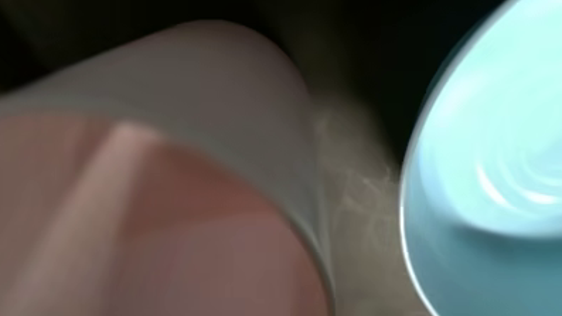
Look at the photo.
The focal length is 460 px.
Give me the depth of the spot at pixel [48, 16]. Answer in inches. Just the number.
5.9

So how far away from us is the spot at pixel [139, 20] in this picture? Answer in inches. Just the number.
5.8

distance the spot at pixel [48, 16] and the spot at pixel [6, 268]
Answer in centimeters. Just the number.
8.9

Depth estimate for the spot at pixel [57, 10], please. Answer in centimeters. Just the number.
15.0

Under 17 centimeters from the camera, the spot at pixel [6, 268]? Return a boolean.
True

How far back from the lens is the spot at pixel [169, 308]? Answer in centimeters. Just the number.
11.3

